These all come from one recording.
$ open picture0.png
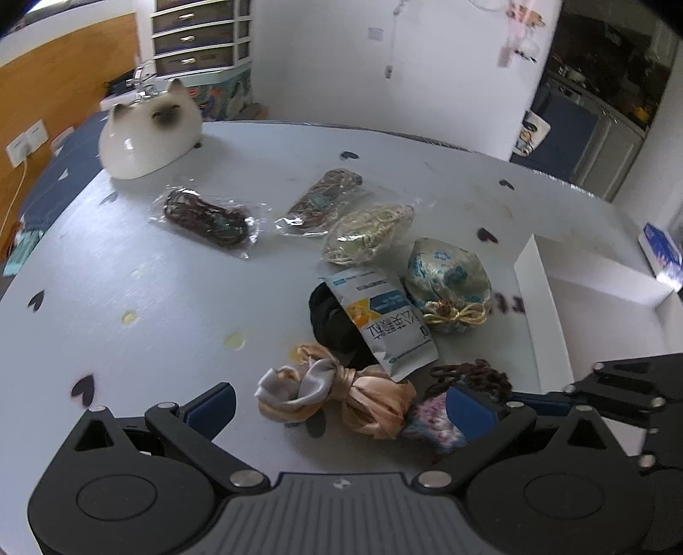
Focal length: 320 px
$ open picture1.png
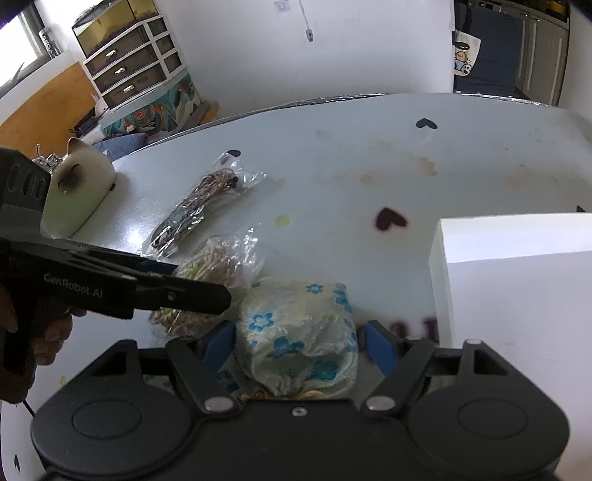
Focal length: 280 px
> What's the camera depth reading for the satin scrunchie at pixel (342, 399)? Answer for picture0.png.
20.3 cm.
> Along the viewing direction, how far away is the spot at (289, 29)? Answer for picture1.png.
81.6 cm.
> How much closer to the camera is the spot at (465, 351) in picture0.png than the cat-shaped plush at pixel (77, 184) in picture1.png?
6.9 cm.
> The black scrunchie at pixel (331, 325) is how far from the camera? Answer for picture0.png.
22.5 cm.
